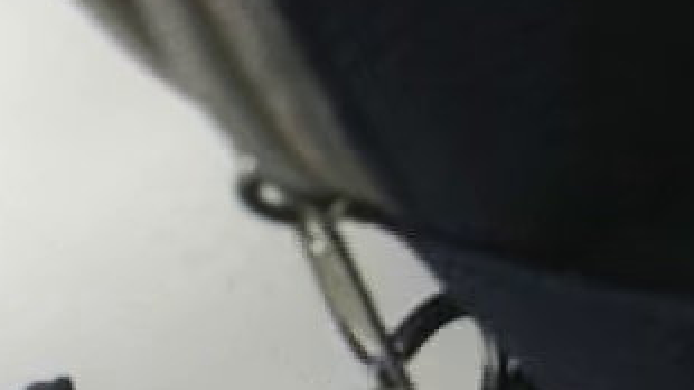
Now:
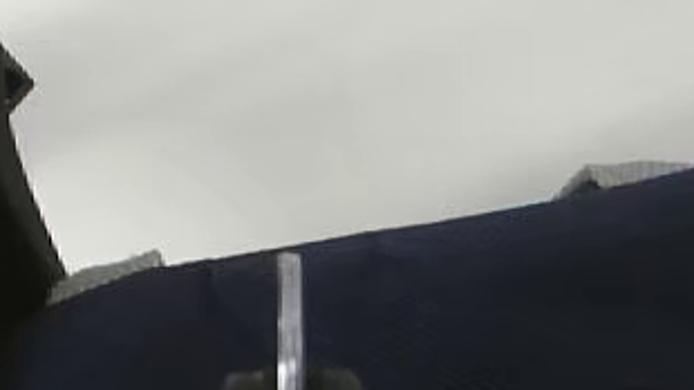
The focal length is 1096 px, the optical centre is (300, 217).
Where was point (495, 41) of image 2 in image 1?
out of view
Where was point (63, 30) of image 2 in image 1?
out of view
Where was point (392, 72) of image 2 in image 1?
out of view
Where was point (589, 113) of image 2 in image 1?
out of view
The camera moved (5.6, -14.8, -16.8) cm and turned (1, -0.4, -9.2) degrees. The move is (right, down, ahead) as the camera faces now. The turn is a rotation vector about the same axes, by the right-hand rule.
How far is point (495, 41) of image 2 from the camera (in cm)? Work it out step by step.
In image 1: out of view, so can't triangulate
Depth by eye ≈ 50.3 cm
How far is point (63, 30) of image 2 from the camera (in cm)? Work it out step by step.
In image 1: out of view, so can't triangulate
Depth by eye ≈ 58.2 cm
